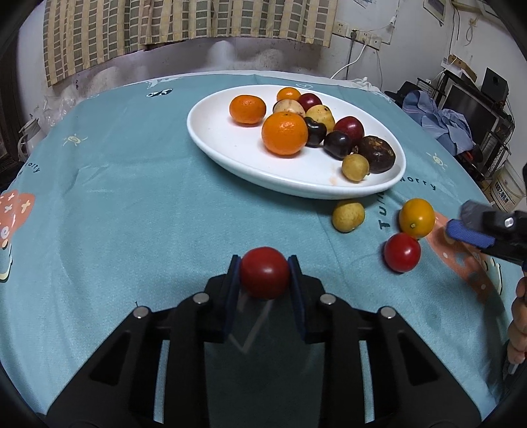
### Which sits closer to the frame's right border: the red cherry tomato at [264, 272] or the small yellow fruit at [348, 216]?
the small yellow fruit

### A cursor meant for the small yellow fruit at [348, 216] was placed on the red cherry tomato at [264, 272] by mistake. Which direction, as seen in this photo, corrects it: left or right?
right

